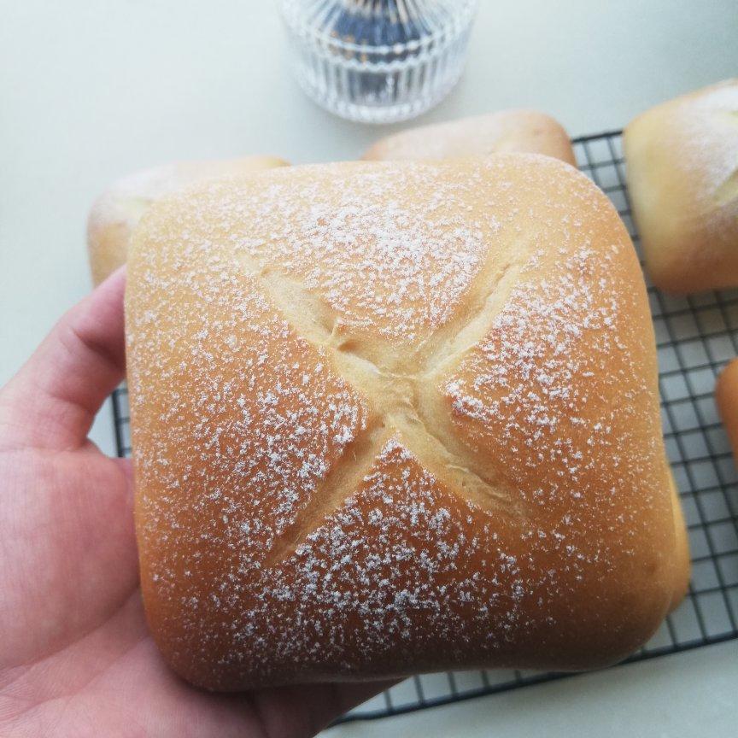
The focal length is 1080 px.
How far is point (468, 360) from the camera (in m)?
0.21
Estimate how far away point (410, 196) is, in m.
0.22
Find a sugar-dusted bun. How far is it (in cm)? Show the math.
Pixel: (395, 423)
Edges: (126, 350), (673, 500)
Span in pixels = sqrt((673 - 126)^2 + (500 - 350)^2) = 567 px
Physical span ≈ 11.3 cm
Distance from the camera = focal length * physical span / span in pixels = 1080 * 11.3 / 567 = 21.5 cm
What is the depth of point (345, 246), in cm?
21.6
